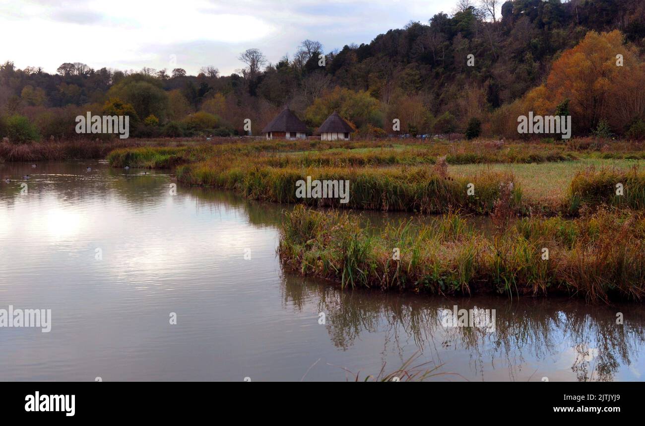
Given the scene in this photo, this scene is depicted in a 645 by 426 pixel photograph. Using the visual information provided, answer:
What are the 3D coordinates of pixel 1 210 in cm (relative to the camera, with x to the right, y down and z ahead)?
(-796, -7, 1362)

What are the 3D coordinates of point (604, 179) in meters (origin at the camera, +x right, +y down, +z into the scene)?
(5.67, -0.66, 11.05)

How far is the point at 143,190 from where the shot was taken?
17.8 m

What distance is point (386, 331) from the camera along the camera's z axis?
5617 mm

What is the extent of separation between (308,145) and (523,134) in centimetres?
1210

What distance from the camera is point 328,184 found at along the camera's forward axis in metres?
13.4

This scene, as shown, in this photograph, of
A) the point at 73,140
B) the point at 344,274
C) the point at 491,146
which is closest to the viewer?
the point at 344,274

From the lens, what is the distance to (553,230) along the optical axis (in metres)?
7.49

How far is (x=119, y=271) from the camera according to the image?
25.4 ft

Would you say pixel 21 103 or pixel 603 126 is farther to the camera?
pixel 21 103

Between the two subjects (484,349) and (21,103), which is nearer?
(484,349)

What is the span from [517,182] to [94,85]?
65.2m

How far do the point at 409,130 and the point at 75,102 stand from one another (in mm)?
40456

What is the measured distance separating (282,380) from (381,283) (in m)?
2.49

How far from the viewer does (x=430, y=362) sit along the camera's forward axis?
4.78 m

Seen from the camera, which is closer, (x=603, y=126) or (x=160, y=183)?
(x=160, y=183)

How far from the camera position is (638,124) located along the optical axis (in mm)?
25844

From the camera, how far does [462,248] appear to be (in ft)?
22.1

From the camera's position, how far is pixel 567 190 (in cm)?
1130

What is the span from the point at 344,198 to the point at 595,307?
292 inches

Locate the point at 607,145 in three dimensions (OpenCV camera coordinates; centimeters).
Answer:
(1180, -281, 2277)

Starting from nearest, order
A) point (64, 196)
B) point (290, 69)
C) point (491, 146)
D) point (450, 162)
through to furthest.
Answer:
point (64, 196) < point (450, 162) < point (491, 146) < point (290, 69)

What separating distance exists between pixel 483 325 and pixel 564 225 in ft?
9.51
